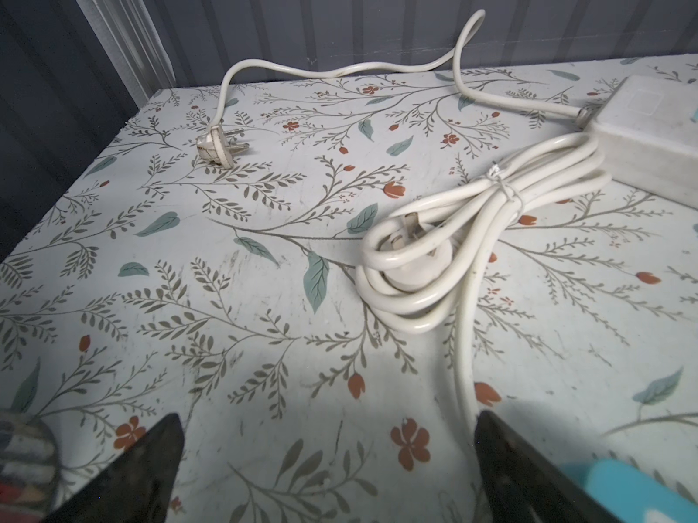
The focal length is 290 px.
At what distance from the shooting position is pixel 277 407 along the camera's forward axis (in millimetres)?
135

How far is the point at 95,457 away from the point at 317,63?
0.40 meters

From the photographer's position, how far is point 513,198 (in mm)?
164

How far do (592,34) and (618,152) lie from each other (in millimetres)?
231

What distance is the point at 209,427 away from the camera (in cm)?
13.1

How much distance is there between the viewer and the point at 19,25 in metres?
0.24

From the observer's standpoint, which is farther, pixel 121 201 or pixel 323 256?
pixel 121 201

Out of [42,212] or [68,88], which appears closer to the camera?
[42,212]

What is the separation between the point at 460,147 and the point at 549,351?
0.16 meters

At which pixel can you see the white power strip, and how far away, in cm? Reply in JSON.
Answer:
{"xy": [675, 136], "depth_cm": 18.7}

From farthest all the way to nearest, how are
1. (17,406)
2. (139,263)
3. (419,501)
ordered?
(139,263) → (17,406) → (419,501)

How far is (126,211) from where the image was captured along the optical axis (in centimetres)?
22.1

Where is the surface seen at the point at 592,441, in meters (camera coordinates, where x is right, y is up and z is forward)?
(0.096, -0.067, 0.124)

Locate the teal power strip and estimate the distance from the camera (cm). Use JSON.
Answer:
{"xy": [644, 493], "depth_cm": 9.4}

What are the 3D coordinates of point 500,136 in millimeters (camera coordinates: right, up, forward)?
(120, 94, 246)

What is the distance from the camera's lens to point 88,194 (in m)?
0.24

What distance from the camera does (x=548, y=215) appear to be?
0.636 feet

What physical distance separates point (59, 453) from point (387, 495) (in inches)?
5.87

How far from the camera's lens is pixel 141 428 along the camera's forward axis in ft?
0.43
